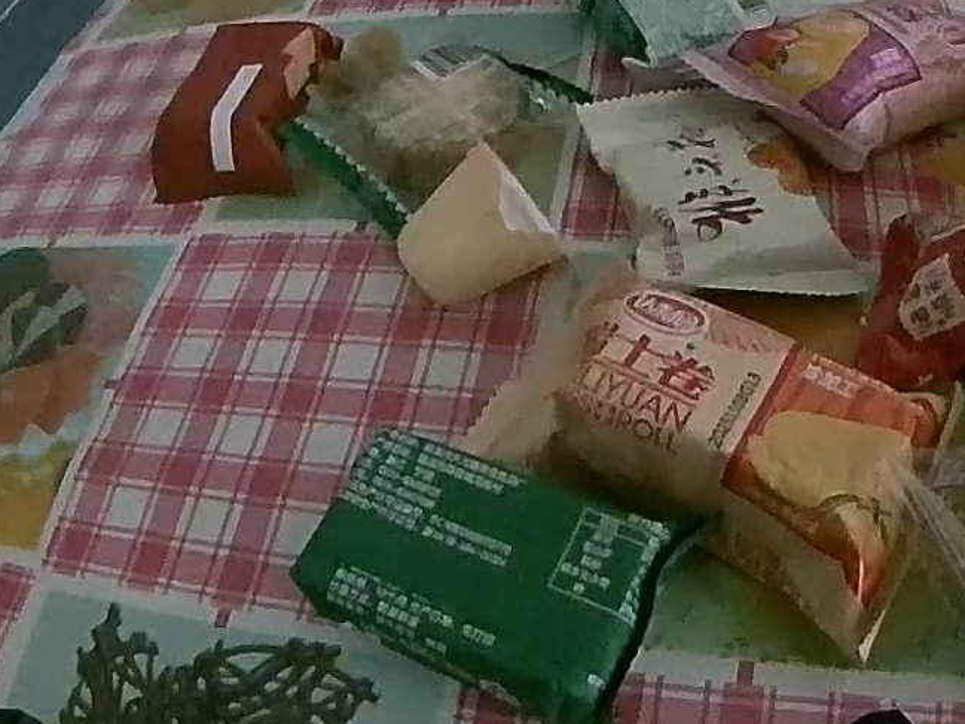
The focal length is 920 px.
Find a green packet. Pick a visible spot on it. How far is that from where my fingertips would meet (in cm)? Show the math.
Where the fingertips would meet: at (439, 694), depth ≈ 13.1 cm
Green packet: at (498, 579), depth ≈ 18.1 cm
Forward = object depth - fingertip depth = 18.1 - 13.1 = 5.0 cm
Right of the fingertips ≈ 1.2 cm
Down from the fingertips ≈ -1.0 cm
Straight-line distance = √(forward² + right² + down²) = √(5.0² + 1.2² + (-1.0)²) = 5.2 cm
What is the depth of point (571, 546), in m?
0.180
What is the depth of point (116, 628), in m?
0.220
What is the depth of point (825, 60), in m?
0.225
